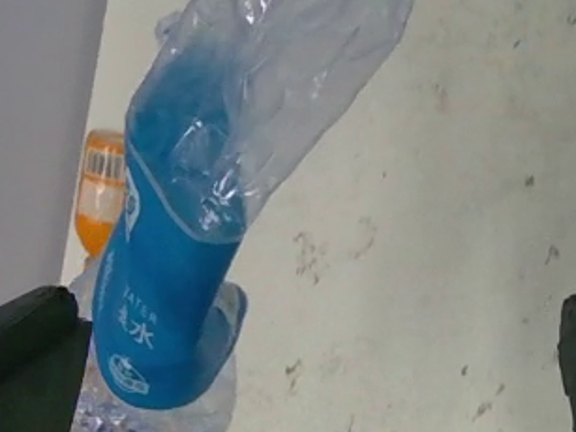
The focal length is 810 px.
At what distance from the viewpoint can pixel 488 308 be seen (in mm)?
376

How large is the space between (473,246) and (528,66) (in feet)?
0.30

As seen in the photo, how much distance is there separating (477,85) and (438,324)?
0.12m

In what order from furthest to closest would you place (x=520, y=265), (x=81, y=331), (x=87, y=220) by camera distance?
(x=87, y=220) > (x=520, y=265) > (x=81, y=331)

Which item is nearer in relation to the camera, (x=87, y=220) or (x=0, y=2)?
(x=87, y=220)

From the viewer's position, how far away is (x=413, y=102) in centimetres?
44.1

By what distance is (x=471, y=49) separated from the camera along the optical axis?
1.356 feet

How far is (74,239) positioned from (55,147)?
88 millimetres

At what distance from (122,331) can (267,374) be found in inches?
12.62

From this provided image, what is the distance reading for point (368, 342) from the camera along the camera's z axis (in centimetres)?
43.3

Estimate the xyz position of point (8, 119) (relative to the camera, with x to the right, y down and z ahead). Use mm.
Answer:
(-248, -86, 740)

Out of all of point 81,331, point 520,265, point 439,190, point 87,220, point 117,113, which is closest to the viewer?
point 81,331

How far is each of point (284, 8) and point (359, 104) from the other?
32.2 cm

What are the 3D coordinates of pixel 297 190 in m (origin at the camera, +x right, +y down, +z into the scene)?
(0.007, -0.016, 0.507)

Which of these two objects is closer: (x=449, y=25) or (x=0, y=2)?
(x=449, y=25)

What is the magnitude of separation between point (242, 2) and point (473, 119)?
26.5cm

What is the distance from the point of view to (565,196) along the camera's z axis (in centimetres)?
35.4

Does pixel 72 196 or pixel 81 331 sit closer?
pixel 81 331

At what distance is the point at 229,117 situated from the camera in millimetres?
164

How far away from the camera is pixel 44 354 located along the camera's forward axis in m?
0.13

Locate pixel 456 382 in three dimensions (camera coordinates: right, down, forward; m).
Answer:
(0.081, 0.079, 0.383)

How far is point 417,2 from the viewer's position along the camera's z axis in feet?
1.48

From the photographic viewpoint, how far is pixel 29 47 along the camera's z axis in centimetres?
75.5
